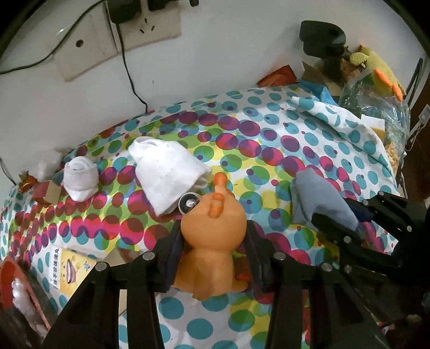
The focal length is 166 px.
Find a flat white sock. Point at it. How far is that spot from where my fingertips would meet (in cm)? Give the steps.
Where the fingertips would meet: at (213, 224), depth ≈ 13.1 cm
Flat white sock: at (168, 175), depth ≈ 13.6 cm
Forward = object depth − fingertip depth = 13.6 − 13.1 = 0.5 cm
Right of the fingertips ≈ -3.8 cm
Down from the fingertips ≈ -4.0 cm
Distance = √(forward² + right² + down²) = √(0.5² + (-3.8)² + (-4.0)²) = 5.5 cm
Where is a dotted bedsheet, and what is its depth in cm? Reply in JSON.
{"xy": [268, 150], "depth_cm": 19.7}
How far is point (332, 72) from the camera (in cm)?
23.8
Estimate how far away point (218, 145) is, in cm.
20.2
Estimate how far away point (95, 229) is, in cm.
15.3
